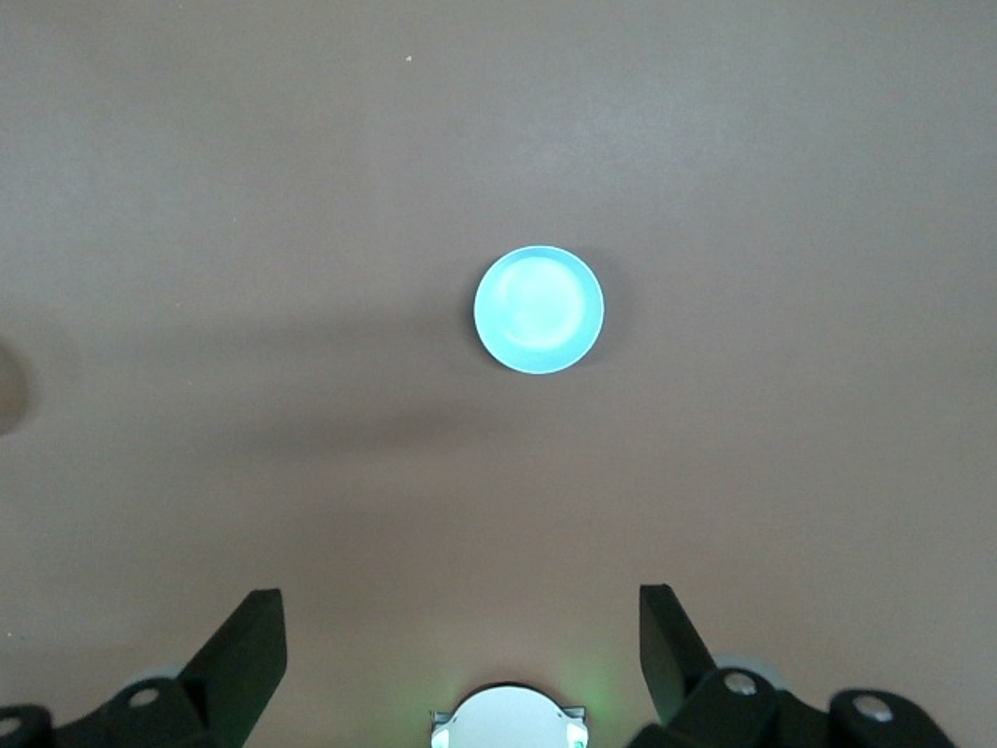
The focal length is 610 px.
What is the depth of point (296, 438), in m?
0.644
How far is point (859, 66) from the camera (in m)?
0.532
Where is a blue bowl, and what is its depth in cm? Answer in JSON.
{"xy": [538, 303], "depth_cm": 59.4}
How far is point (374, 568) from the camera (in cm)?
68.2
